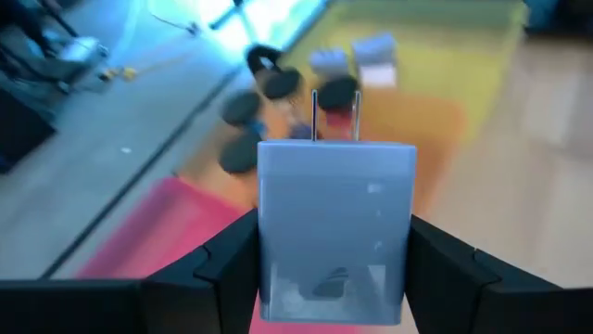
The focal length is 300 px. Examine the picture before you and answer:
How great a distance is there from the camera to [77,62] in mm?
2574

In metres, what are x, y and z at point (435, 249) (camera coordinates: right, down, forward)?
(0.034, 0.020, 0.075)

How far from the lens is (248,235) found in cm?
8.2

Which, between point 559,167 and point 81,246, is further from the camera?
point 81,246

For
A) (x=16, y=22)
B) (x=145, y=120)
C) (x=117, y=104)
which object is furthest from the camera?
(x=16, y=22)

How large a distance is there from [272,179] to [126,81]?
2.778 metres

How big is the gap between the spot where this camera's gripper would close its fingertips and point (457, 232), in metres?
0.223

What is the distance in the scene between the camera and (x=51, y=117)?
7.556 ft

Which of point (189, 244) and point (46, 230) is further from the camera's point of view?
point (46, 230)

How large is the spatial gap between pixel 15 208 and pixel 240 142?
2284mm

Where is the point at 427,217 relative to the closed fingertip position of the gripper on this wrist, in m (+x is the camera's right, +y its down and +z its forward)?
(0.117, 0.028, 0.186)

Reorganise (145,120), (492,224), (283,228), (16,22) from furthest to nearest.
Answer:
(16,22), (145,120), (492,224), (283,228)

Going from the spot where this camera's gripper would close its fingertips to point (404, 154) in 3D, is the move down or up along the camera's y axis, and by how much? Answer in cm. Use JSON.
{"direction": "up", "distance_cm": 2.4}

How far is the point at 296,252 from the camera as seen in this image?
0.291 ft

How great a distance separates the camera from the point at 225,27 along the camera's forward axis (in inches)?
98.56

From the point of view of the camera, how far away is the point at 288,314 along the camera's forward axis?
90 mm

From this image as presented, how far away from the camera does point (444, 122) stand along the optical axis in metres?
0.358

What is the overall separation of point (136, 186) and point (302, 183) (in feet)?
5.951

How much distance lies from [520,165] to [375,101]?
181mm

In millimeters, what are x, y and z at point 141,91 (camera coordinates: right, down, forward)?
(-1188, -592, 2240)

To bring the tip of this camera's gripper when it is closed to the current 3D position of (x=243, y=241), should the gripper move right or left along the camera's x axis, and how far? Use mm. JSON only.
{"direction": "left", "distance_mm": 25}

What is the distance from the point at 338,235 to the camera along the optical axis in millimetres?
88

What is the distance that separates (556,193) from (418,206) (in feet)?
0.405

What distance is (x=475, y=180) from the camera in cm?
30.6

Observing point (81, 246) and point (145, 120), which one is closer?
point (81, 246)

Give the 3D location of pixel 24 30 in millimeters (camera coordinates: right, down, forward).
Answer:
(-2468, -1257, 2675)

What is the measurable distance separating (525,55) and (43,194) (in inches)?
93.51
